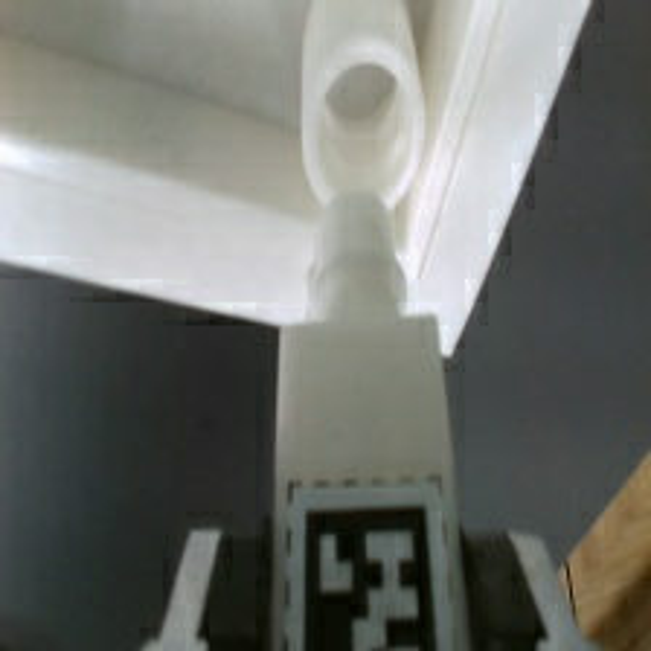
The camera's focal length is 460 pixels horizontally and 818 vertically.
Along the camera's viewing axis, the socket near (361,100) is 15 centimetres out.
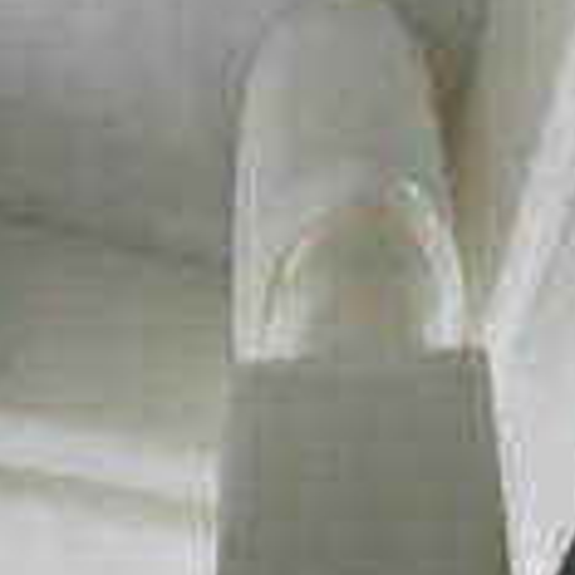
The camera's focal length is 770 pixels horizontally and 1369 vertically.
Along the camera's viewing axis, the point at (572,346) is 11 centimetres out.
